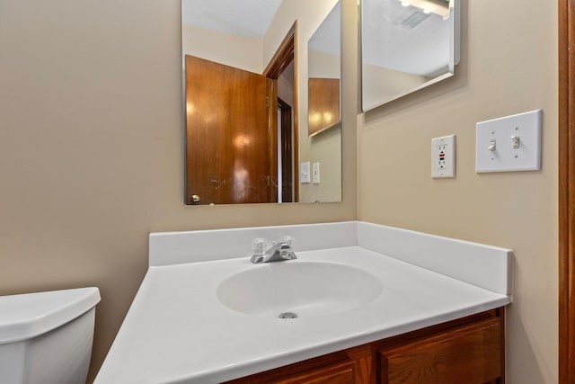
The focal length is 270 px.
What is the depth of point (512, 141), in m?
0.583
